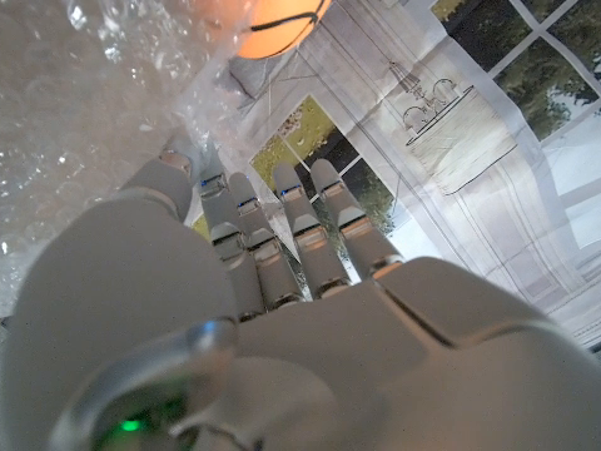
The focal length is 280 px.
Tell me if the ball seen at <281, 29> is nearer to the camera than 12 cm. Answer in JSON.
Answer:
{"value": false}
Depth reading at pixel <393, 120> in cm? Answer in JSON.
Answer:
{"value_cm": 47.5}
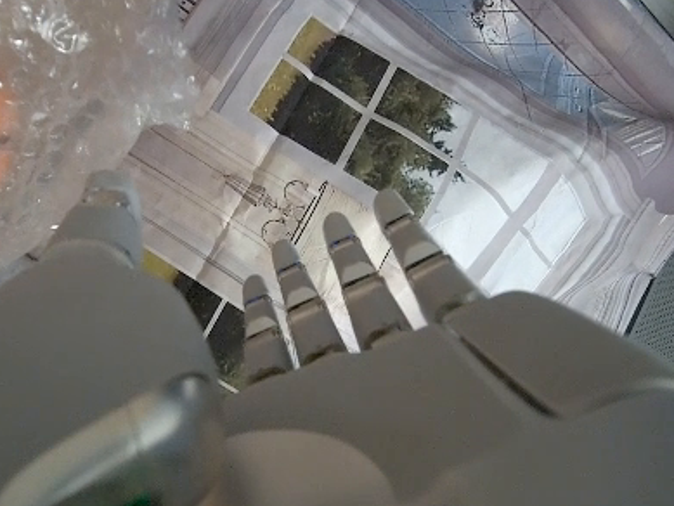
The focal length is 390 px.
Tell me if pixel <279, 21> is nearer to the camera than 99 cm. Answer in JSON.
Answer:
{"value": true}
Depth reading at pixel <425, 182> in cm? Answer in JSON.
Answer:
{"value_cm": 50.9}
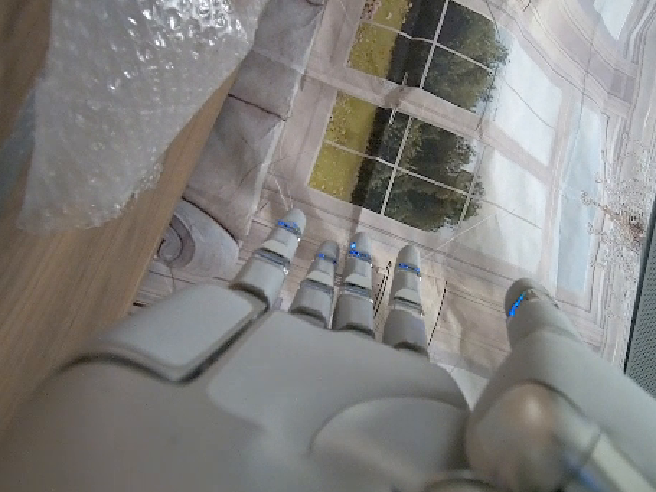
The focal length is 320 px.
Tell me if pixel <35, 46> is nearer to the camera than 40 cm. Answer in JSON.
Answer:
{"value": true}
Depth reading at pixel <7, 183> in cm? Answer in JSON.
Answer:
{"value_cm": 23.6}
